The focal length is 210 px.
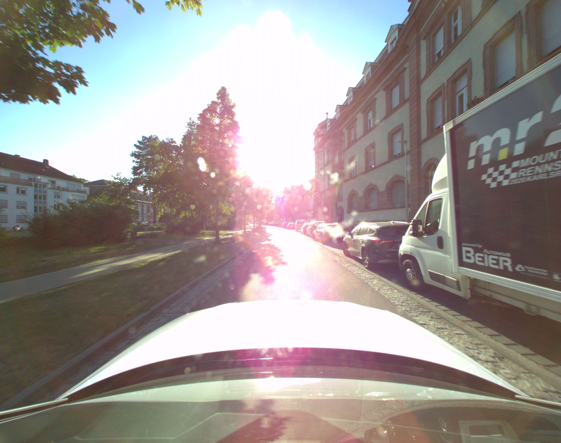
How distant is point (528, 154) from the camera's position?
2.18m

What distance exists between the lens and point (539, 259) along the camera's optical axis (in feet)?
7.02

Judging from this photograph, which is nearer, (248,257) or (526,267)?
(526,267)

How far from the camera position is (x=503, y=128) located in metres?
2.43

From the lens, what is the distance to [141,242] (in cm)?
1293

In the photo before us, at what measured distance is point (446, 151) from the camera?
3293 millimetres

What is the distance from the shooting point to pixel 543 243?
2.11 m

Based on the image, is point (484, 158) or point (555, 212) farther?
point (484, 158)

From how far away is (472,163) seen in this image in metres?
2.85

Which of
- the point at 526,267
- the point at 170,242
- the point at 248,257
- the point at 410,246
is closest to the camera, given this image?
the point at 526,267

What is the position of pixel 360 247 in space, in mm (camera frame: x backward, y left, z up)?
(-7395, -2662, -932)

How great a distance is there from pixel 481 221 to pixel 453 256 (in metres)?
0.74

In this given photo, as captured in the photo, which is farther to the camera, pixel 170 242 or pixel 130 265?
pixel 170 242

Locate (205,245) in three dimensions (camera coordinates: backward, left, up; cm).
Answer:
(-1173, 443, -139)

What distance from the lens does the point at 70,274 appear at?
5.63 m

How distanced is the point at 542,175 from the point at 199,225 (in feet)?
74.8

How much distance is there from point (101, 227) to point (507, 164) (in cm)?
1583

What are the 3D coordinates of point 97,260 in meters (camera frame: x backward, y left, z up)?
(-7.78, 6.94, -1.49)

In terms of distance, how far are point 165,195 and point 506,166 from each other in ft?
96.5

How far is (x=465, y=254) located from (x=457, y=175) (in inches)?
45.3

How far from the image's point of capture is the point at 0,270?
5976 mm

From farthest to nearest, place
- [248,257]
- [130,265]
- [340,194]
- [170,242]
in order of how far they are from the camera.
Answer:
[340,194], [170,242], [248,257], [130,265]

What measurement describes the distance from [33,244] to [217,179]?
884cm
